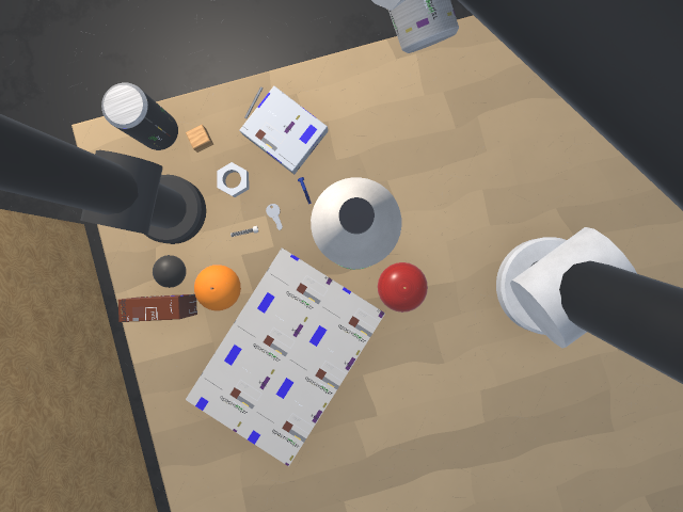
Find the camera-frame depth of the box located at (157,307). 75.0cm.
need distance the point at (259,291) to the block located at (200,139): 21.5cm.
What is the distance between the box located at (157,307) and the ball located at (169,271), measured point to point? 6.2cm.
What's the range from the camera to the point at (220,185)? 82.0cm.
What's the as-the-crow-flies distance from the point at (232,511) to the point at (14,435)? 49.4cm.
